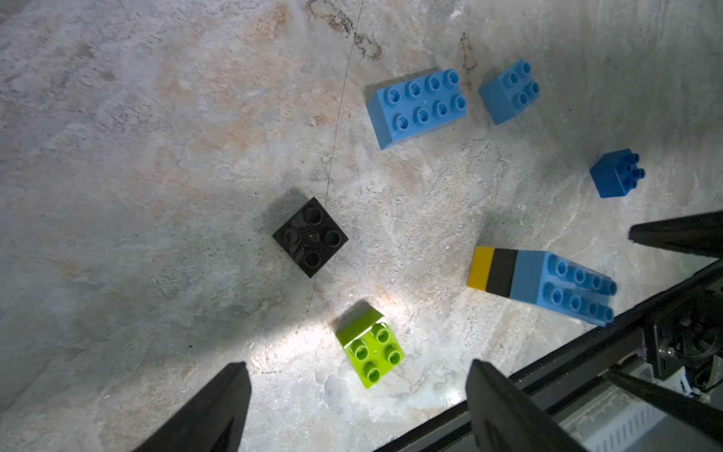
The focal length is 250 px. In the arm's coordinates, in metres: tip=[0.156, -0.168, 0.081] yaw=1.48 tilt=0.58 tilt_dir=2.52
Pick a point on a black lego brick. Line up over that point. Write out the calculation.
Black lego brick: pixel (310, 236)
Going straight down, the gripper lands at: (320, 314)
Gap right in the picture ≈ -0.010 m
Gap up in the picture ≈ 0.048 m
Picture right, in the arm's axes = (cos(yaw), sin(yaw)) = (cos(1.48), sin(1.48)) = (0.091, 0.996)
Picture up, in the arm's axes = (-sin(yaw), cos(yaw)) = (-0.996, 0.091)
Move = gap right × picture right + gap up × picture up = -0.010 × (0.091, 0.996) + 0.048 × (-0.996, 0.091) = (-0.049, -0.006) m
Target = tip + move = (0.156, -0.168) + (-0.049, -0.006) = (0.107, -0.174) m
Length of the move = √((-0.049)² + (-0.006)²) = 0.049 m
Already lined up (within 0.02 m)? 0.049 ≥ 0.02, so no
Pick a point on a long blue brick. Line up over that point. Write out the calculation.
Long blue brick: pixel (415, 106)
Going straight down, the gripper lands at: (320, 314)
Gap right in the picture ≈ 0.058 m
Gap up in the picture ≈ 0.129 m
Picture right, in the arm's axes = (cos(yaw), sin(yaw)) = (cos(1.48), sin(1.48)) = (0.091, 0.996)
Picture up, in the arm's axes = (-sin(yaw), cos(yaw)) = (-0.996, 0.091)
Move = gap right × picture right + gap up × picture up = 0.058 × (0.091, 0.996) + 0.129 × (-0.996, 0.091) = (-0.123, 0.070) m
Target = tip + move = (0.156, -0.168) + (-0.123, 0.070) = (0.033, -0.098) m
Length of the move = √((-0.123)² + 0.070²) = 0.142 m
Already lined up (within 0.02 m)? 0.142 ≥ 0.02, so no
